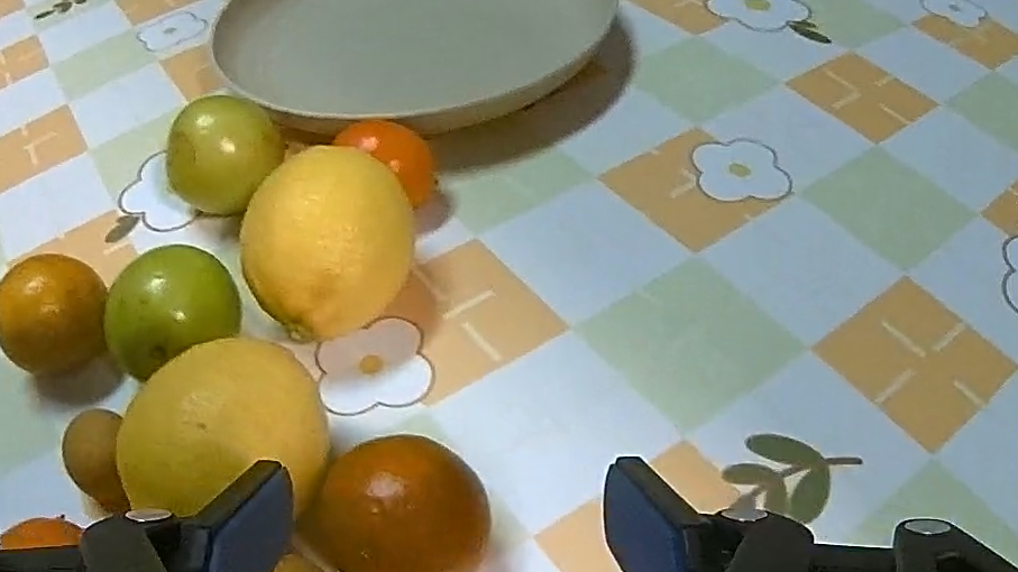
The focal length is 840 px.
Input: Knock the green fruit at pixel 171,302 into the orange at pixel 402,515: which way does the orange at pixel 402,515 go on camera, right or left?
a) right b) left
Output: a)
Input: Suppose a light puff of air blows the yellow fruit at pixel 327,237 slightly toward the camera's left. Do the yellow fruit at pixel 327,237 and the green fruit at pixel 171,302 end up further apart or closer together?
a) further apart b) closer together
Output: b)
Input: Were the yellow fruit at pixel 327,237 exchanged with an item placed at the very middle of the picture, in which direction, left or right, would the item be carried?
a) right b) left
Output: b)
